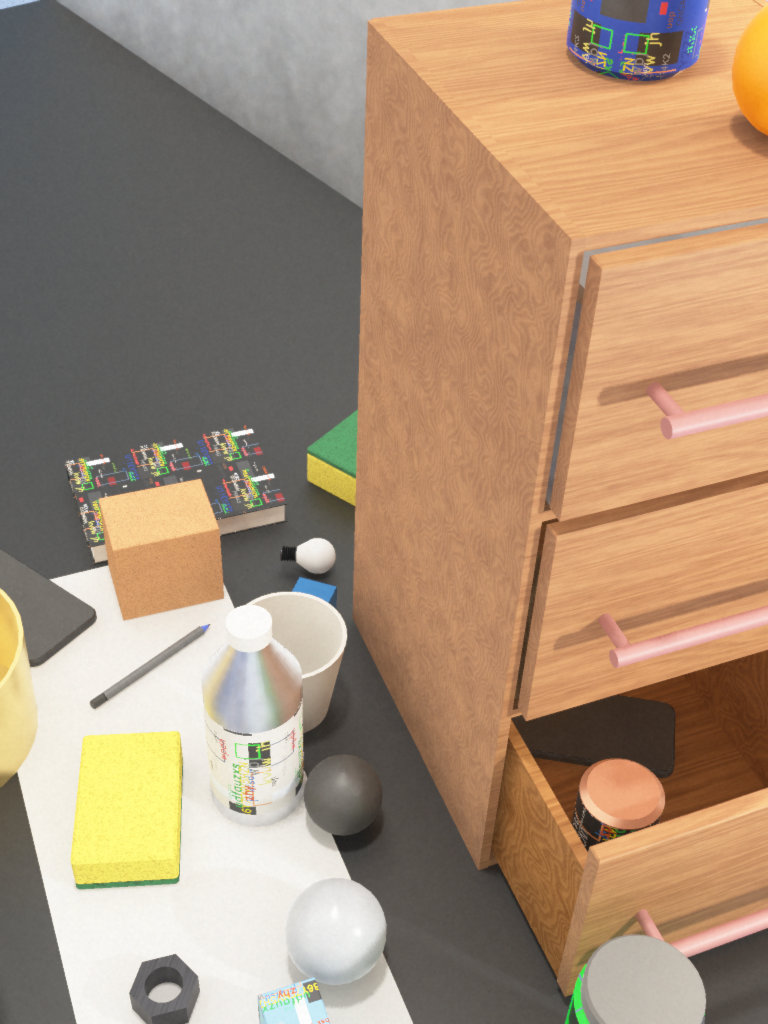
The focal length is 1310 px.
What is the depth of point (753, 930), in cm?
80.2
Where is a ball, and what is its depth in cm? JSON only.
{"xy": [335, 931], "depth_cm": 82.1}
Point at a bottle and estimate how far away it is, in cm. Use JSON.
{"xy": [253, 722], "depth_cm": 86.8}
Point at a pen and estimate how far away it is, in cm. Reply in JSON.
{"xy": [148, 666], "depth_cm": 104.9}
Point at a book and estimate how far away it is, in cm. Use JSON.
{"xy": [202, 456], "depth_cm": 122.2}
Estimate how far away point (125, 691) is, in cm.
103.8
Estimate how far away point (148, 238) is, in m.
1.55
